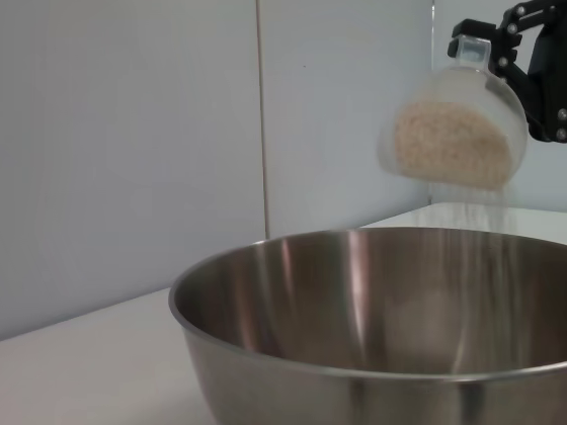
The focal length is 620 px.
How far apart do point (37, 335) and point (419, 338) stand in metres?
0.299

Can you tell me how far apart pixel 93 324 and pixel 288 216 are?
28.8 cm

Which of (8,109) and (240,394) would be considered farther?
(8,109)

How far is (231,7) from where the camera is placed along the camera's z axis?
0.625 meters

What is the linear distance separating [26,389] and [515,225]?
614 mm

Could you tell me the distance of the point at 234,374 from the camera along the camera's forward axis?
0.764 ft

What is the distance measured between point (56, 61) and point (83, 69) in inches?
0.94

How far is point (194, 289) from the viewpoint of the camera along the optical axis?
0.316 m

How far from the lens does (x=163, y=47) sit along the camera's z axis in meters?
0.567

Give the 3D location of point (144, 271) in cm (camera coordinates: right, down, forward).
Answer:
(-13.1, 5.6, 57.9)

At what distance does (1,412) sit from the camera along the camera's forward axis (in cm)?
36.6

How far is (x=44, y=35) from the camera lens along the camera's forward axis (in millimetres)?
483

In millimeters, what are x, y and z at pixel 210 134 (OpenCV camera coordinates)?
(-74, -79, 620)

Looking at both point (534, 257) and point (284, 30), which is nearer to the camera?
point (534, 257)

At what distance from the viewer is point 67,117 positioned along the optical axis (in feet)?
1.654

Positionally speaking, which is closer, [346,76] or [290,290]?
[290,290]

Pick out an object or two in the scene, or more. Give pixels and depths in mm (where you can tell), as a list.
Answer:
- tilted cup [454, 124]
- bowl [393, 348]: 378 mm

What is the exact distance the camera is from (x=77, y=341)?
0.471 metres
